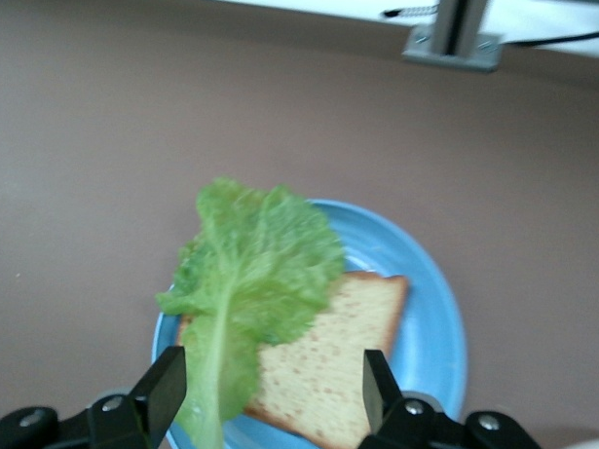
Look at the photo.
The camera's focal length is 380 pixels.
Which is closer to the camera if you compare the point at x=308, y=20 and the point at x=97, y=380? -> the point at x=97, y=380
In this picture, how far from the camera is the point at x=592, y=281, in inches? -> around 9.9 inches
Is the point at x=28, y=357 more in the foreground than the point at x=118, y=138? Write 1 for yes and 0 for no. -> 1
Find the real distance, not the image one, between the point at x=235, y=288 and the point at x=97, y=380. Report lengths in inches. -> around 5.4 inches
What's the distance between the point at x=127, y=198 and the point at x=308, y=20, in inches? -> around 10.4 inches
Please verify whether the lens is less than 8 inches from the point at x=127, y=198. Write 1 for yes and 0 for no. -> 0
